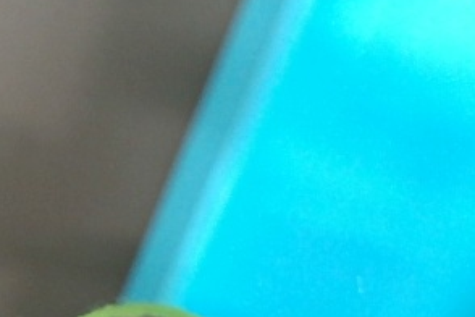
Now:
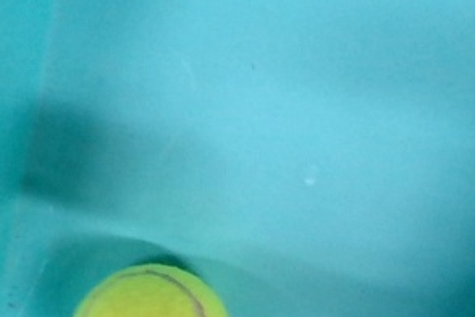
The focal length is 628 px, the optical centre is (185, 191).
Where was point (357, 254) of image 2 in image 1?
out of view
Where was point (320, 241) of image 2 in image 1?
out of view
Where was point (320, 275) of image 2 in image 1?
out of view
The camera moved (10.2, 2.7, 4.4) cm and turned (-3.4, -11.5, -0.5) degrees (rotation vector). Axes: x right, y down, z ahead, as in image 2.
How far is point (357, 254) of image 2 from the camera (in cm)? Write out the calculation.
Match in image 1: out of view, so can't triangulate
Depth by eye ≈ 25.6 cm
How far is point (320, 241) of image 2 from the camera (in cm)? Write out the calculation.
Match in image 1: out of view, so can't triangulate
Depth by eye ≈ 25.5 cm
